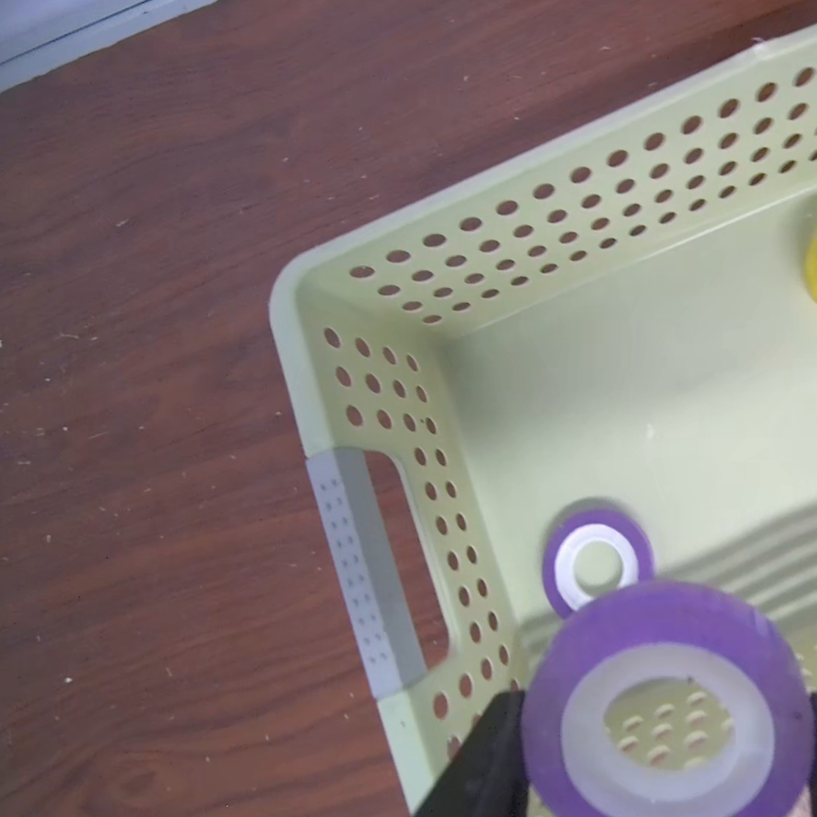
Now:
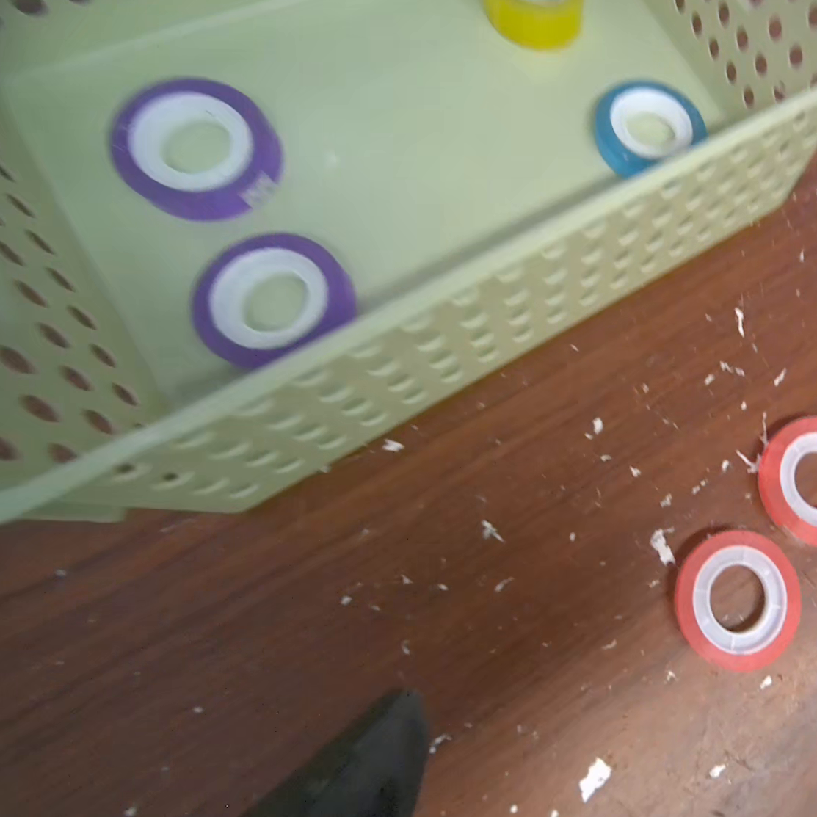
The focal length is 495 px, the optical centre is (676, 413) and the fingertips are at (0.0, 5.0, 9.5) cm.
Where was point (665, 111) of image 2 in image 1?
out of view
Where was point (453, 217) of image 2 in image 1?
[741, 501]
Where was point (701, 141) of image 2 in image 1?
out of view
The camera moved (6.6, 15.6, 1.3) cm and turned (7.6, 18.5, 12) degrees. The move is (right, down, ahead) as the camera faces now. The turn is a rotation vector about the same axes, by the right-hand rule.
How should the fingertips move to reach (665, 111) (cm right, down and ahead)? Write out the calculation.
In image 1: out of view, so can't triangulate
Estimated depth: about 25.5 cm
Right of the camera: about -0.6 cm
Down from the camera: about -14.6 cm
From the fingertips = (right, down, depth) - fingertips = (-0.6, -14.6, 25.5) - (0.0, 5.0, 9.5) = (-0.6, -19.6, 16.0) cm
Would closing now pinch that exact spot? no
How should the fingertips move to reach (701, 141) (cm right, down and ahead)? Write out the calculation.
In image 1: out of view, so can't triangulate
Estimated depth: about 25.5 cm
Right of the camera: about 1.3 cm
Down from the camera: about -13.2 cm
From the fingertips = (right, down, depth) - fingertips = (1.3, -13.2, 25.5) - (0.0, 5.0, 9.5) = (1.3, -18.2, 16.0) cm
Would closing now pinch that exact spot? no
